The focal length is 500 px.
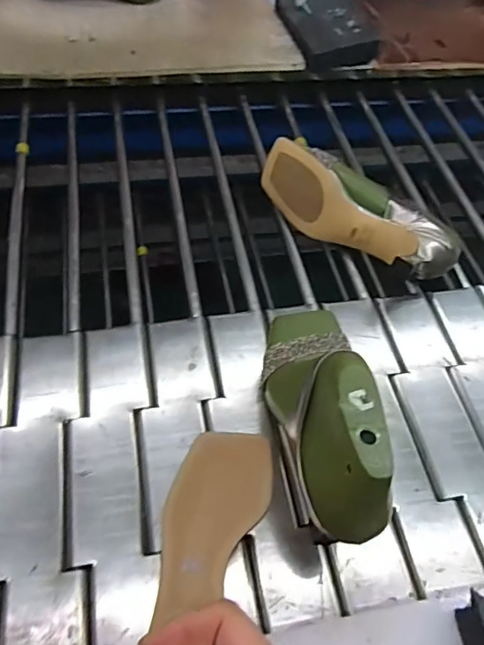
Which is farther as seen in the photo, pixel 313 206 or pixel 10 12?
pixel 10 12

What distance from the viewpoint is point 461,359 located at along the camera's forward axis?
0.54 metres

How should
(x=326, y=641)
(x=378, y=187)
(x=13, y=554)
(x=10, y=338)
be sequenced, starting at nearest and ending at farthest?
(x=326, y=641) < (x=13, y=554) < (x=10, y=338) < (x=378, y=187)

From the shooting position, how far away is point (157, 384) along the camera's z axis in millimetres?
478

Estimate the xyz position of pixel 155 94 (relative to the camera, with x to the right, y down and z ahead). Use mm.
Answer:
(-128, -337, 737)

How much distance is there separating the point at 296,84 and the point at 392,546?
67.6 cm

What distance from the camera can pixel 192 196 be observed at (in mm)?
905

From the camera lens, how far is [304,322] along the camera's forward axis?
1.651 feet

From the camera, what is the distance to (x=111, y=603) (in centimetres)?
37.0

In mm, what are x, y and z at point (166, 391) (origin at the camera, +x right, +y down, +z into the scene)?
(-73, 67, 475)

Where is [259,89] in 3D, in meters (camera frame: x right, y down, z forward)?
(0.026, -0.362, 0.782)

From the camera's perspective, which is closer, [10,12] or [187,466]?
[187,466]

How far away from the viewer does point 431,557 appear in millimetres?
411

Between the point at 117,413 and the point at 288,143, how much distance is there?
0.36 meters

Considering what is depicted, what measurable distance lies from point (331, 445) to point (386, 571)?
13.9 centimetres

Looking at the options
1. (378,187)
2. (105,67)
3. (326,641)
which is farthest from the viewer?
(105,67)

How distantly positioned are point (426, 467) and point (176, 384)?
0.799 ft

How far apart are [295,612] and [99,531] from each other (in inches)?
6.54

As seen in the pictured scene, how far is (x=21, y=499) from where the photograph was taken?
0.40 metres

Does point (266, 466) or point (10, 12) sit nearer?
point (266, 466)

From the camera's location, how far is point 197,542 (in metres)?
0.35

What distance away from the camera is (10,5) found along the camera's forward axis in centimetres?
73.4

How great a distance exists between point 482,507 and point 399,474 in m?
0.07
